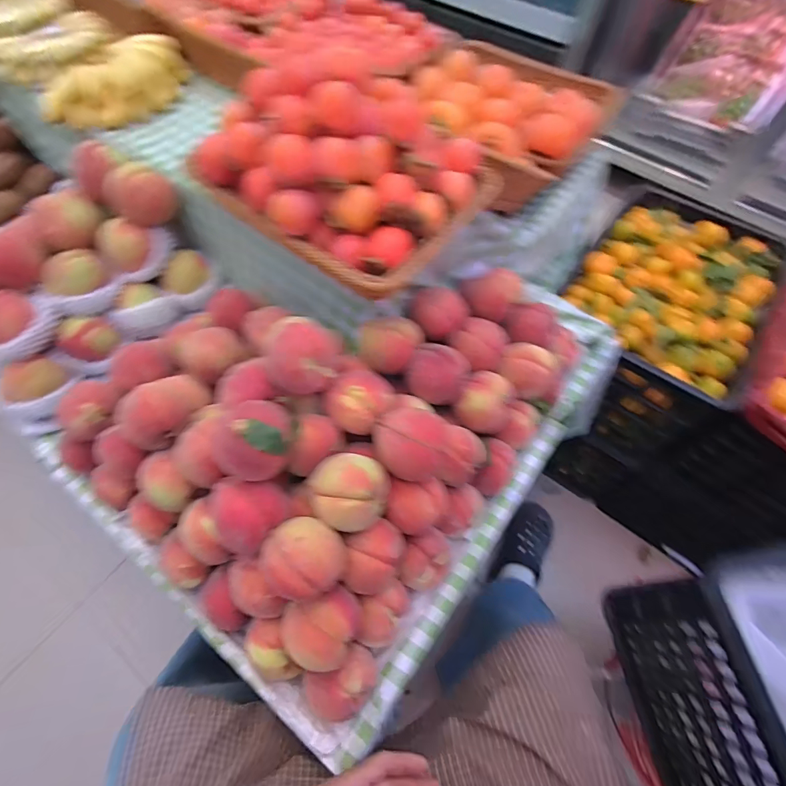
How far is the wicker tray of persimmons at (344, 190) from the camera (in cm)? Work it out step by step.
Opposite edges: (243, 80), (456, 233)
Actual size: about 29.5 cm
Size in pixels = sqrt((456 - 243)^2 + (233 - 80)^2) = 262 px
Focal length: about 420 px
Depth = focal length * actual size / size in pixels = 420 * 29.5 / 262 = 47.3 cm
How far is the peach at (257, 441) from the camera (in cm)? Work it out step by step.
Opposite edges: (252, 400), (252, 482)
Actual size: about 7.9 cm
Size in pixels = 482 - 400 = 82 px
Depth = focal length * actual size / size in pixels = 420 * 7.9 / 82 = 40.5 cm
